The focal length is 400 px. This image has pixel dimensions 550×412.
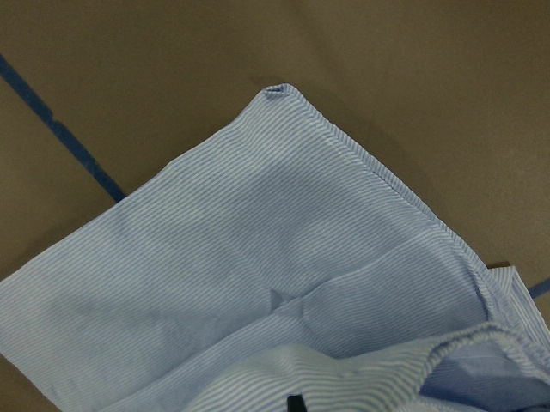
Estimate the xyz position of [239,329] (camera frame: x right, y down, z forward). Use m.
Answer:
(-0.027, 0.092, 0.293)

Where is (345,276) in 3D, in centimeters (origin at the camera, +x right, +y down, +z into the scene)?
(4.8, 5.0, 27.5)

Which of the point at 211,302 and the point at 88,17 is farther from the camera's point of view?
the point at 211,302

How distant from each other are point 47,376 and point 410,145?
0.333 m

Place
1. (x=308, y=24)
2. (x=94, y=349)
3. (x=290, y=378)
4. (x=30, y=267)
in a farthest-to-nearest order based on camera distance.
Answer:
(x=94, y=349)
(x=30, y=267)
(x=308, y=24)
(x=290, y=378)

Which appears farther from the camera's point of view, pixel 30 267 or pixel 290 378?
pixel 30 267

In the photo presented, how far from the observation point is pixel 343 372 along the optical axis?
198 millimetres

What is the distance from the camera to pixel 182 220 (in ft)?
0.863

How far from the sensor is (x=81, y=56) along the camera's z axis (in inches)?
9.25

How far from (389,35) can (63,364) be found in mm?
336

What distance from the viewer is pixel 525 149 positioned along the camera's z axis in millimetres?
245

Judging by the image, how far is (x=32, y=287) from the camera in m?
0.285

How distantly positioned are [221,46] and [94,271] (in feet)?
0.575

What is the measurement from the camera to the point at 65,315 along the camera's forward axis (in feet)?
0.968

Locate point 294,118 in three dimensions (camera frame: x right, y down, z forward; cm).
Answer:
(1.1, -5.1, 23.4)

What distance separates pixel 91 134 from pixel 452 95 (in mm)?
223

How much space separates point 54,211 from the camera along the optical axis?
272 mm

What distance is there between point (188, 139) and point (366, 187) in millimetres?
116

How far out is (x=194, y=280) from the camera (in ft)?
0.925

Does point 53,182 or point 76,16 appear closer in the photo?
point 76,16

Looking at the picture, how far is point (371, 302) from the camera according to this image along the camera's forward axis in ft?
0.923

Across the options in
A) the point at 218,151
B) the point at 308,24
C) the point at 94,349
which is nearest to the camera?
the point at 308,24
